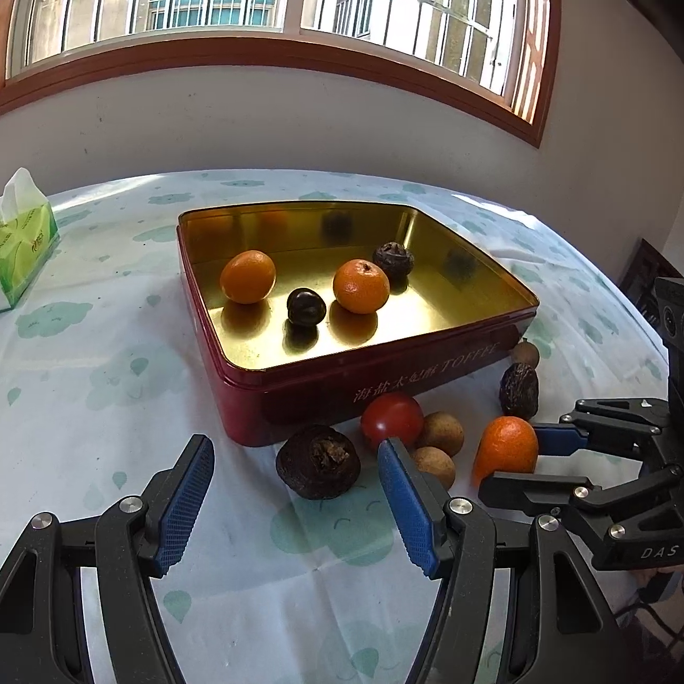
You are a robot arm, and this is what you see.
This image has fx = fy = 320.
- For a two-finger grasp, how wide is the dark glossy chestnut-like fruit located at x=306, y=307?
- The dark glossy chestnut-like fruit located at x=306, y=307: about 2.5 centimeters.
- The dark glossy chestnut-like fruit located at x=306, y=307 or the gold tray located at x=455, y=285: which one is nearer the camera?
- The dark glossy chestnut-like fruit is nearer.
